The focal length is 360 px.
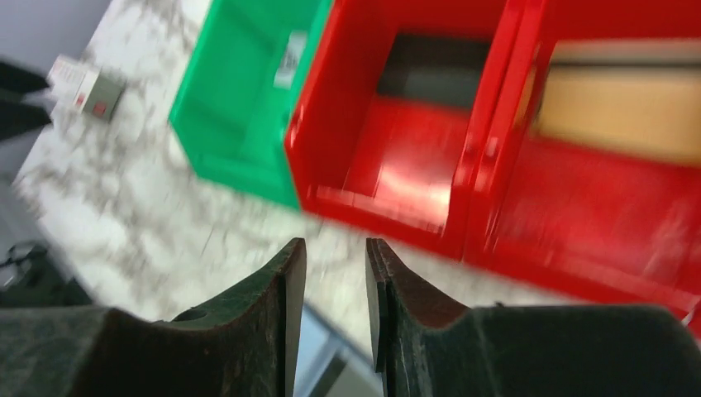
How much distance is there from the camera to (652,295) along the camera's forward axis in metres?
0.17

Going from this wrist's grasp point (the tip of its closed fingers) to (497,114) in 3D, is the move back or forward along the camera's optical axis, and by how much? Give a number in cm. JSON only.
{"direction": "forward", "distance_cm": 2.5}

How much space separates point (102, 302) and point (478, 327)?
46.5cm

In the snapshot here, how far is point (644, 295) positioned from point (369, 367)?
0.17m

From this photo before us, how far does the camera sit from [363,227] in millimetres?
245

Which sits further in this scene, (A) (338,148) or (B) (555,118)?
(A) (338,148)

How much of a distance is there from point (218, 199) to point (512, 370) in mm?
347

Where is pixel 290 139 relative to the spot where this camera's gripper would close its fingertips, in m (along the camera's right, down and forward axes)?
(-0.033, -0.057, 0.078)

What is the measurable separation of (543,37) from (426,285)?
0.21 metres

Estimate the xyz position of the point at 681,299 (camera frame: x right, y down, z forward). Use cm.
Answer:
(14.6, 4.4, 15.8)

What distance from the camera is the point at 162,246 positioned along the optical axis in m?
0.37

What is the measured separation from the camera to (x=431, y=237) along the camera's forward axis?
0.21 metres

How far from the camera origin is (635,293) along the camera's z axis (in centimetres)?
16.8

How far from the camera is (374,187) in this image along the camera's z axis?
0.917ft

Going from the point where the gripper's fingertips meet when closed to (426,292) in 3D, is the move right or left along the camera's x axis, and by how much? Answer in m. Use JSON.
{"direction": "right", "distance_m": 0.025}

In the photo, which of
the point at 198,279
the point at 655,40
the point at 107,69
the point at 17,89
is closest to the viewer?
the point at 655,40

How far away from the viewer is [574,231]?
0.22 m

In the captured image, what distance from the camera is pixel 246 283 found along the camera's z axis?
96mm

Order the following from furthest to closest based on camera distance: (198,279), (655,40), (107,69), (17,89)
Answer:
(107,69) > (198,279) > (17,89) > (655,40)

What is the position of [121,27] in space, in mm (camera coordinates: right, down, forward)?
(-315, -235, 480)

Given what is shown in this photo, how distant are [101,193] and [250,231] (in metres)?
0.24

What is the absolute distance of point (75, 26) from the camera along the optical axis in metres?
0.53

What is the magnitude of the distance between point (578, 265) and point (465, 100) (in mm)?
136

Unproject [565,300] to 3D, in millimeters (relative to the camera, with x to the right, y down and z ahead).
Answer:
(129, 61, 216)

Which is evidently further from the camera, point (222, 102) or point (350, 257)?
point (222, 102)

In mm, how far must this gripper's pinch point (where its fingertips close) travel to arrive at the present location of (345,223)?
101
